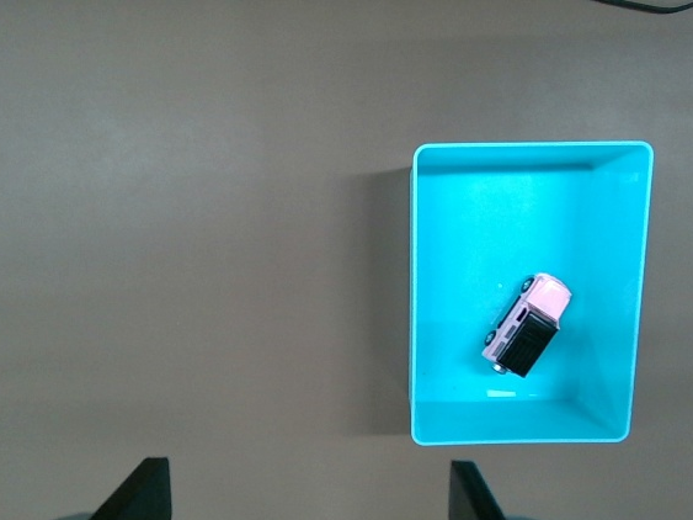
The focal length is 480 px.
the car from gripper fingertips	15.9 inches.
